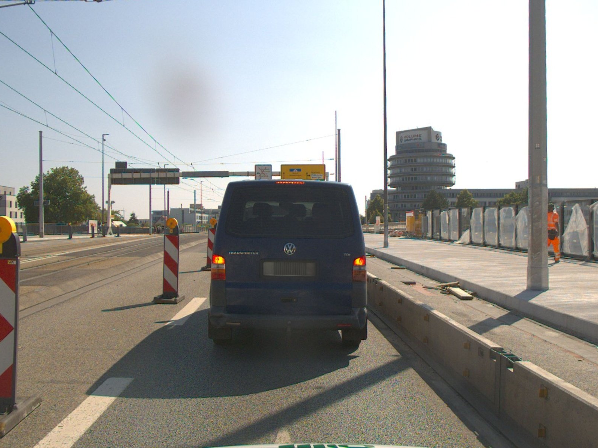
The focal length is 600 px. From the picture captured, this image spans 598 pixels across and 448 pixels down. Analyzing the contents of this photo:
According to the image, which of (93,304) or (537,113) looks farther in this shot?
(537,113)

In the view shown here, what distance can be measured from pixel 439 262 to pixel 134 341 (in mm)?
13682

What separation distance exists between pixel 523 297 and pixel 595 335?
257 centimetres

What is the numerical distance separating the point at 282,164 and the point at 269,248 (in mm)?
72426

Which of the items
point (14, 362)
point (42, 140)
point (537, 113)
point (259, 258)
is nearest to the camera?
point (14, 362)

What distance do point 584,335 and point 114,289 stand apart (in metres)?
9.10

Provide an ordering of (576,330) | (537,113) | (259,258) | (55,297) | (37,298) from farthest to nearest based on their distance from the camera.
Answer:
(537,113)
(55,297)
(37,298)
(576,330)
(259,258)

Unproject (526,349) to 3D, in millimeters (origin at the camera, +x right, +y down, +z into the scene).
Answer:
(2824, 1482, 7523)

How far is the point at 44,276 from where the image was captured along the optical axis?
45.7 ft

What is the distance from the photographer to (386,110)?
30.3 metres

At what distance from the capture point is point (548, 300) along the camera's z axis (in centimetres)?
1068

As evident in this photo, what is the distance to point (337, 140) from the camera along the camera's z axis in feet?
189

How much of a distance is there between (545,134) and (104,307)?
9.08 m

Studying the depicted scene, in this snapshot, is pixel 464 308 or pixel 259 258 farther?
pixel 464 308

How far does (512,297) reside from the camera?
11.6 m

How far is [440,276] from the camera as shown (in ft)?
55.2

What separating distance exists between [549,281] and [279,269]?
25.7 ft

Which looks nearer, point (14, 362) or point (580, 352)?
point (14, 362)

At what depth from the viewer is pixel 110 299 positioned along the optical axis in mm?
11274

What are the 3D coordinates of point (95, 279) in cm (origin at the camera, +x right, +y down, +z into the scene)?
(-473, 122, 1400)

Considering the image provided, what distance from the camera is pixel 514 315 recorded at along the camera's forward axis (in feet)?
34.7

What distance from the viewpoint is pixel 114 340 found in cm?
764

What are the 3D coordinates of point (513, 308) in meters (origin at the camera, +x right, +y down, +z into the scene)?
(4.04, 1.52, 11.42)
